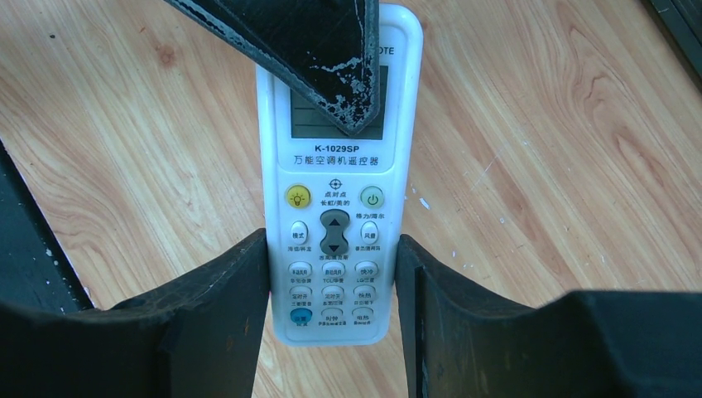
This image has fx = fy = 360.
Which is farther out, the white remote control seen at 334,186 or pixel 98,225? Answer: pixel 98,225
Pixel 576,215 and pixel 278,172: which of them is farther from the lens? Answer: pixel 576,215
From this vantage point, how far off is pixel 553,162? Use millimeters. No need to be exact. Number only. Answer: 245
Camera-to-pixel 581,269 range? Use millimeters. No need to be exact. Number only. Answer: 238
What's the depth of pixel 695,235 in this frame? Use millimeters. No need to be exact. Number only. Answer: 245
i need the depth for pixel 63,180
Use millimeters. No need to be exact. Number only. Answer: 224
